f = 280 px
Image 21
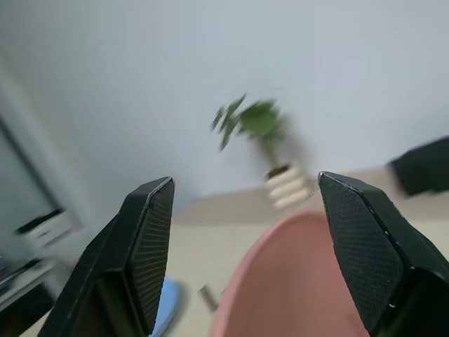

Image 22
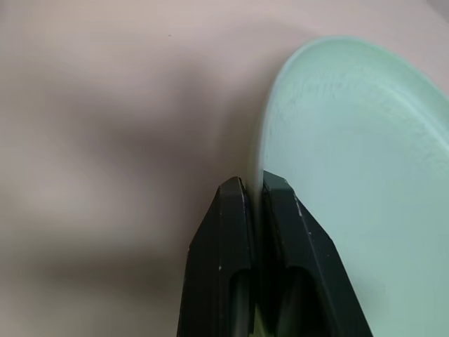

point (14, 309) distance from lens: 76 mm.
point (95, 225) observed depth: 93 mm.
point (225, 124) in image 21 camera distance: 678 mm.
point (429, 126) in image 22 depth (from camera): 184 mm.
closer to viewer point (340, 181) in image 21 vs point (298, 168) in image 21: Point (340, 181) in image 21.
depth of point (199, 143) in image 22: 119 mm.
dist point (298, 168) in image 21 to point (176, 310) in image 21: 447 mm.
